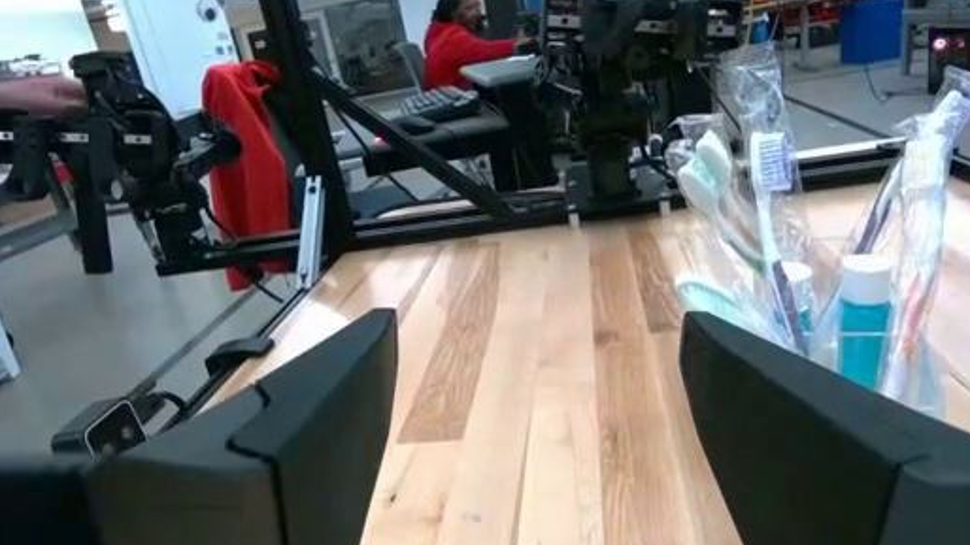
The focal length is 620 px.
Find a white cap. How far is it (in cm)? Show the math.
Pixel: (865, 266)
Edges: (866, 255), (866, 304)
Apparent size = 304 - 255 = 49 px
Physical size: about 2.5 cm
Distance from the camera = focal length * physical size / apparent size = 620 * 2.5 / 49 = 31.6 cm
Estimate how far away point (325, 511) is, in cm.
7.3
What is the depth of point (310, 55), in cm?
74.3
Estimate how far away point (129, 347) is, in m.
2.87
